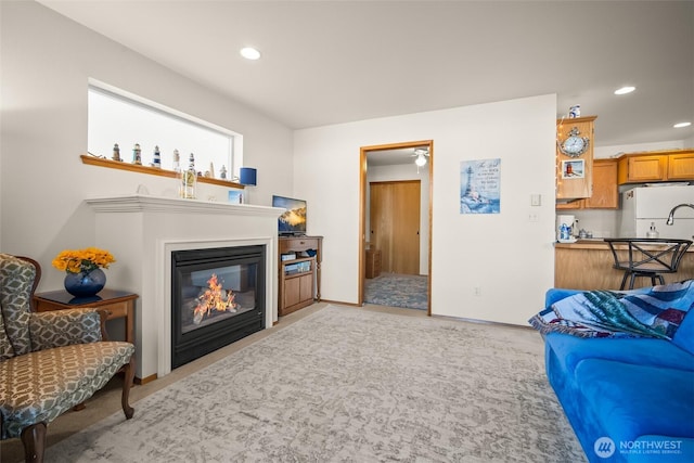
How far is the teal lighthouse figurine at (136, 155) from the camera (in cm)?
249.4
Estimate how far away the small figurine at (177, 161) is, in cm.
277.7
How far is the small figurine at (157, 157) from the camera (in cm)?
264.5
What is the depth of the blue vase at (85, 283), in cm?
186.6
